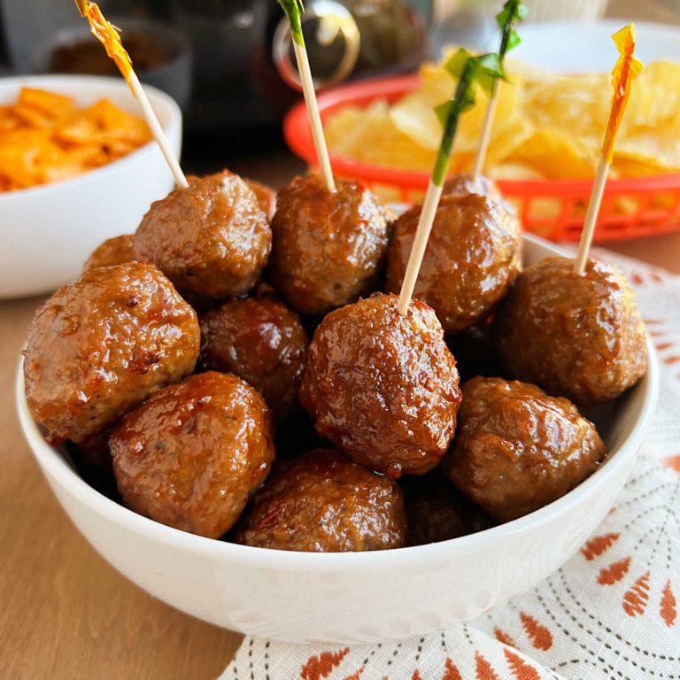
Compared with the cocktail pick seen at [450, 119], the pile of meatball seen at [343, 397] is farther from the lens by 0.04m.
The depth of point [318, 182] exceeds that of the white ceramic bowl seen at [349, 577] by 0.05m.
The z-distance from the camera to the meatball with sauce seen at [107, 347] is 0.22m.
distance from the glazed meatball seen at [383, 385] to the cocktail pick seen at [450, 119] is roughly 0.06m
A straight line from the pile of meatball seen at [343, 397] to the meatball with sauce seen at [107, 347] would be 0.05m long.
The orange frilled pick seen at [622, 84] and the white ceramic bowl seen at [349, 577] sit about 0.11m from each other.
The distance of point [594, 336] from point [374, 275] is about 0.05m.
